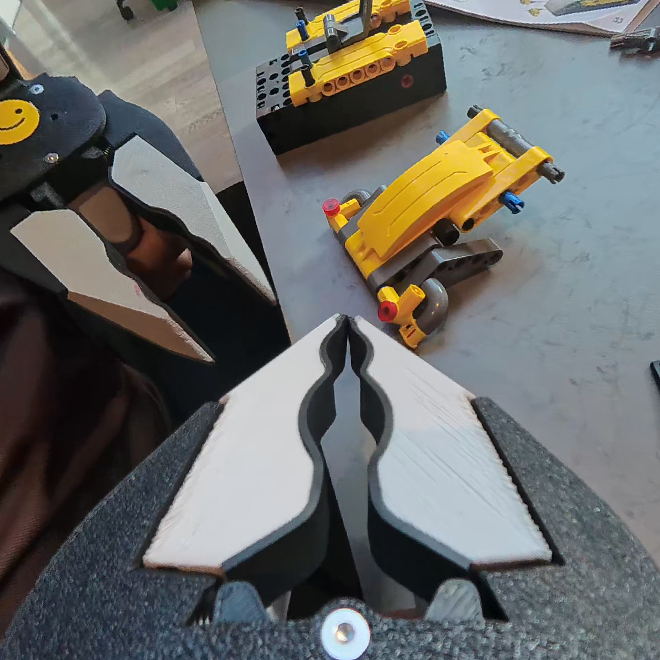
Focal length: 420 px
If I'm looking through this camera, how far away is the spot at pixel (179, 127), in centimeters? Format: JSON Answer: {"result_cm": 190.1}
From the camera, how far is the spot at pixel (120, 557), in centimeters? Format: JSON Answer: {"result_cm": 6.3}
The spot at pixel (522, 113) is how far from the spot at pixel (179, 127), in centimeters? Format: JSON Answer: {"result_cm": 197.3}
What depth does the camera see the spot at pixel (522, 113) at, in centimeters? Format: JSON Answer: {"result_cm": 21.5}
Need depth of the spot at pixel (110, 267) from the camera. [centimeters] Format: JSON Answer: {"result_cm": 18.2}
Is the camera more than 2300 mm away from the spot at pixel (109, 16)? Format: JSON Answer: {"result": true}
